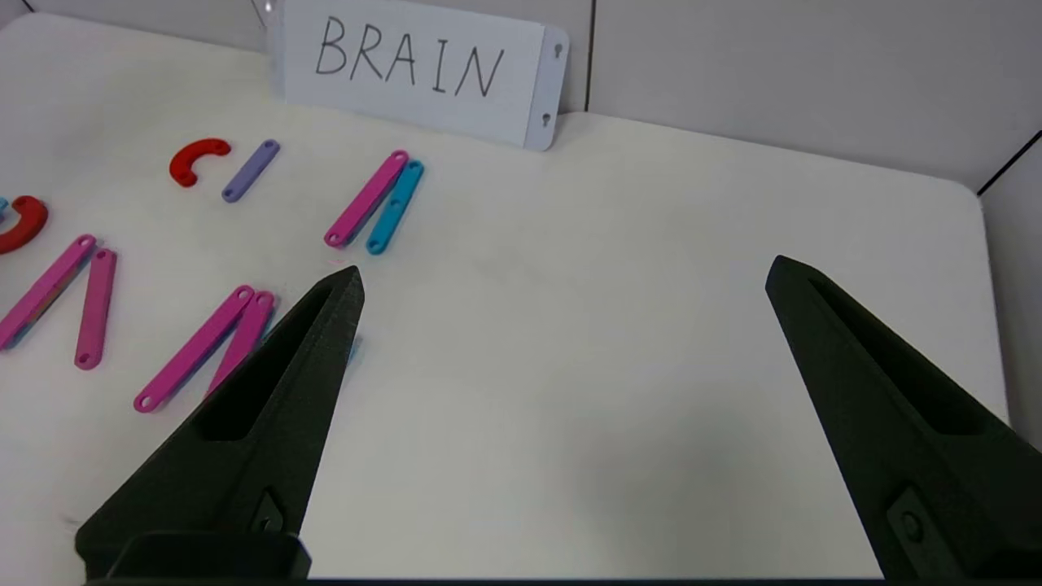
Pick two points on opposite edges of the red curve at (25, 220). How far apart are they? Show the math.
Physical size ≈ 6.1 cm
Edge pixels: (13, 250), (36, 197)
Apparent size = √((36 − 13)² + (250 − 197)²) = 58 px
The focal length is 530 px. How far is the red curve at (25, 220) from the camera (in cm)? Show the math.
Depth = focal length × physical size ÷ apparent size = 530 × 6.1 ÷ 58 = 55.7 cm
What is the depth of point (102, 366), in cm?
45.2
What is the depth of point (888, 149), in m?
0.508
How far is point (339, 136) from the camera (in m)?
0.581
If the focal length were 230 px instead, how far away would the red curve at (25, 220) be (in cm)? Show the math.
Depth = focal length × physical size ÷ apparent size = 230 × 6.1 ÷ 58 = 24.2 cm
